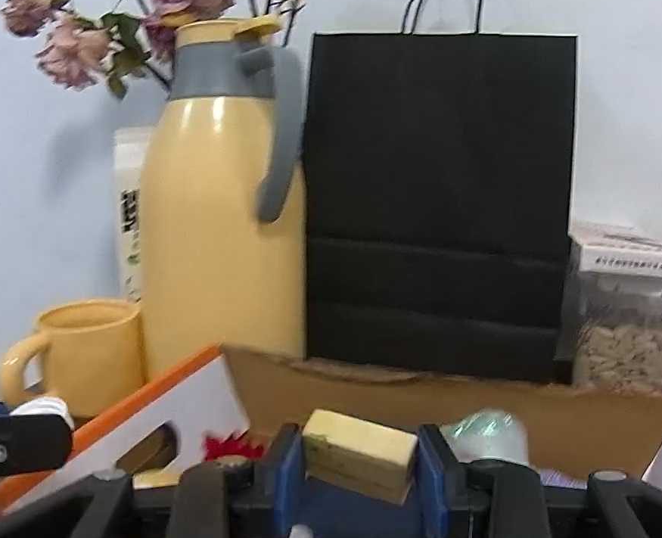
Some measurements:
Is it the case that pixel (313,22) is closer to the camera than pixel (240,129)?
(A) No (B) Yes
A
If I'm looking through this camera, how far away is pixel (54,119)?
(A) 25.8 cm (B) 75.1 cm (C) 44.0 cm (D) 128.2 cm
B
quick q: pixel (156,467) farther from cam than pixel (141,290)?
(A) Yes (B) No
B
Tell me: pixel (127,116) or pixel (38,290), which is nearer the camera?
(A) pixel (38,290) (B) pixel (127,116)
B
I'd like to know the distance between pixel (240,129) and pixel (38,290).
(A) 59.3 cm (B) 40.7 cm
A
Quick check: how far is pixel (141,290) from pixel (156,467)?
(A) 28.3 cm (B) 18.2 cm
B
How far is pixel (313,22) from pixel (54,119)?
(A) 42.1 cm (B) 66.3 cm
A
